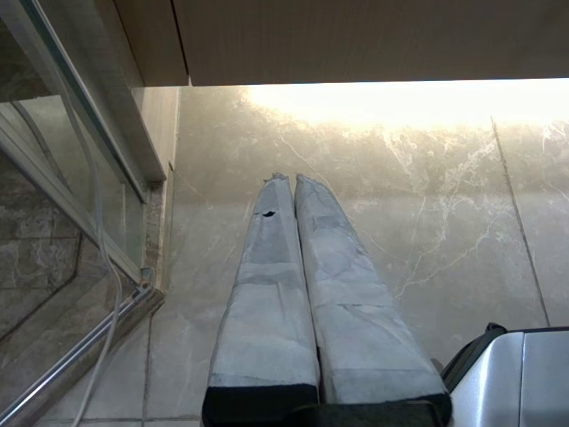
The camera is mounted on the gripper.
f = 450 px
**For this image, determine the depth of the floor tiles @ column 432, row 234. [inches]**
26.9 inches

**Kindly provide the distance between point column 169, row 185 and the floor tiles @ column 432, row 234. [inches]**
16.0 inches

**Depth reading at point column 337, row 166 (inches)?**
28.6 inches

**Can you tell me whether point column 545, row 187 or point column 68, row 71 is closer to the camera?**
Point column 68, row 71

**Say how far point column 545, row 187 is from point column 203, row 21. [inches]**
23.1 inches

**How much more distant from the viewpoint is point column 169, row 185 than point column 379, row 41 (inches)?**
6.2 inches

